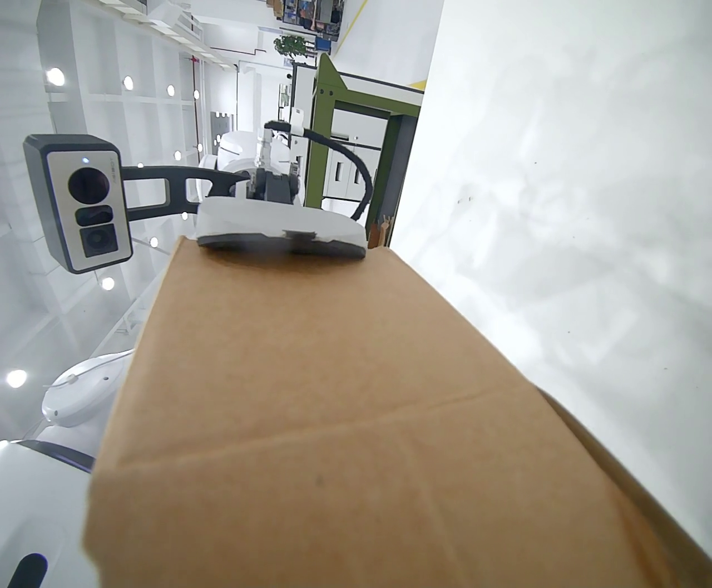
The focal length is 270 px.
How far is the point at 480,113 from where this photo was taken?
11.90 inches

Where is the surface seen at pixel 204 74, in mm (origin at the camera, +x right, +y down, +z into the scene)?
(-3187, -4659, 5608)

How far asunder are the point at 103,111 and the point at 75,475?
579.4 cm

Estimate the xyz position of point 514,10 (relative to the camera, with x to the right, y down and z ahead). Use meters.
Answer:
(0.175, -0.284, 0.244)

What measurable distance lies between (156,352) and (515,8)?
1.361ft

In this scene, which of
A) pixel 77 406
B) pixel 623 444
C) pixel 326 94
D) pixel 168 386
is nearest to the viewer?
pixel 168 386

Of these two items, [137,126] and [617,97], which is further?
[137,126]

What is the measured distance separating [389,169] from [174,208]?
0.959 meters

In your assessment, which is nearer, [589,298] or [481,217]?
[589,298]

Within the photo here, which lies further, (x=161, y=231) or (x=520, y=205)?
(x=161, y=231)

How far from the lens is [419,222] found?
0.452m

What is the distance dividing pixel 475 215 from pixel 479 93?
14.7cm

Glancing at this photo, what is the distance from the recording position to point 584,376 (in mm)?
186

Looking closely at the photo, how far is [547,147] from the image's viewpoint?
0.720ft

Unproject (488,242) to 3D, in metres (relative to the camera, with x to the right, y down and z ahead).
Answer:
(0.158, -0.045, 0.291)

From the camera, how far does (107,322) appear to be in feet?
14.351

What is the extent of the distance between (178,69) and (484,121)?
759.6 centimetres

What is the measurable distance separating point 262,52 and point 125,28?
2416 mm

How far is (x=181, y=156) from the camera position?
580.8cm

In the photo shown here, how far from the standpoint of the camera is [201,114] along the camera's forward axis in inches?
232.30

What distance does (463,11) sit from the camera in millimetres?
323

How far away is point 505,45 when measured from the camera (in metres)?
0.259

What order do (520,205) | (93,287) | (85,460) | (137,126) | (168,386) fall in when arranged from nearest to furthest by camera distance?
(168,386) < (520,205) < (85,460) < (93,287) < (137,126)
